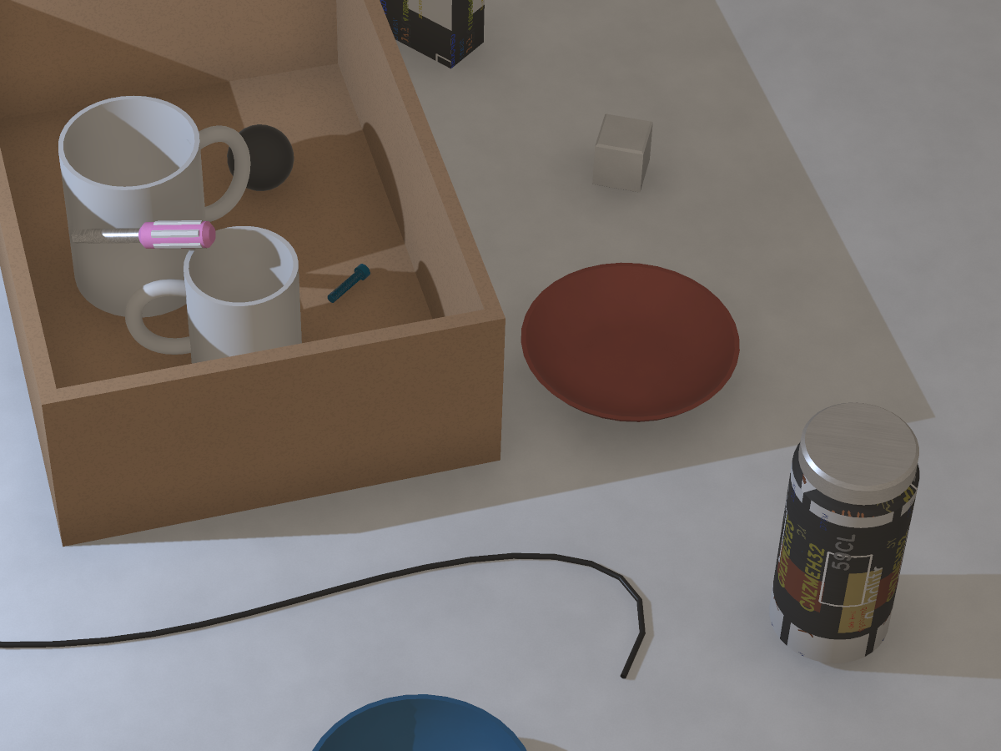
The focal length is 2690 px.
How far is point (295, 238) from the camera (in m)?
1.71
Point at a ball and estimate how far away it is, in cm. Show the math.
Position in the image: (265, 157)
Opposite edges: (263, 124), (272, 189)
Apparent size = √((272 - 263)² + (189 - 124)²) = 66 px
Real size ≈ 4.1 cm
Depth = focal length · real size / apparent size = 2690 · 4.1 / 66 = 167.1 cm
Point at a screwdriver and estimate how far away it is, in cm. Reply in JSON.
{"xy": [153, 234], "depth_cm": 157.6}
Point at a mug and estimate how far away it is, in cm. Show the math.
Position in the image: (228, 278)
Opposite edges: (125, 311), (299, 278)
Apparent size = √((299 - 125)² + (311 - 278)²) = 177 px
Real size ≈ 10.7 cm
Depth = focal length · real size / apparent size = 2690 · 10.7 / 177 = 162.6 cm
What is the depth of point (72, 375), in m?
1.63
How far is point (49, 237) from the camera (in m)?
1.71
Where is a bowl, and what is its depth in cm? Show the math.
Position in the image: (630, 341)
Opposite edges: (521, 342), (738, 342)
Apparent size = 738 - 521 = 217 px
Real size ≈ 13.1 cm
Depth = focal length · real size / apparent size = 2690 · 13.1 / 217 = 162.4 cm
